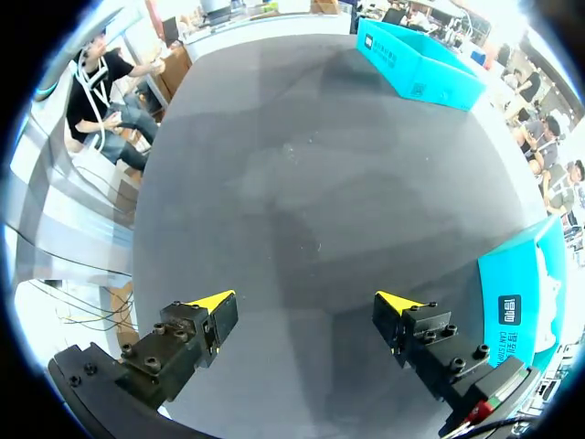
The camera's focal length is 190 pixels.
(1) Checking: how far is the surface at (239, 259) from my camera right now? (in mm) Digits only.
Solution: 260
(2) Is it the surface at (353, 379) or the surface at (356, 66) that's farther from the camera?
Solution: surface at (356, 66)
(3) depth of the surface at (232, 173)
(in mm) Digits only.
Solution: 302
